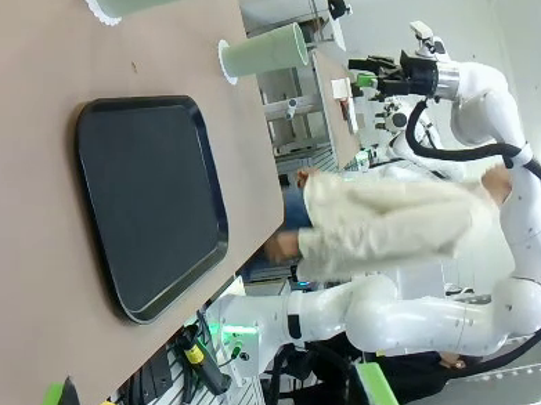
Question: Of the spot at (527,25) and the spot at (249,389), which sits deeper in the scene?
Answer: spot at (527,25)

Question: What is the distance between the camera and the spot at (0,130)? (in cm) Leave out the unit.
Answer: 39.5

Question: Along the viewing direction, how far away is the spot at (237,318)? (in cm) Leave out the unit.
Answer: 107.6

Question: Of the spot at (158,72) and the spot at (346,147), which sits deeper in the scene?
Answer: spot at (346,147)

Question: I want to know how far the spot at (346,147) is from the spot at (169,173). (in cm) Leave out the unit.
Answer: 213.4

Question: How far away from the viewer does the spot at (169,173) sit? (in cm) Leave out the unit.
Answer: 68.5

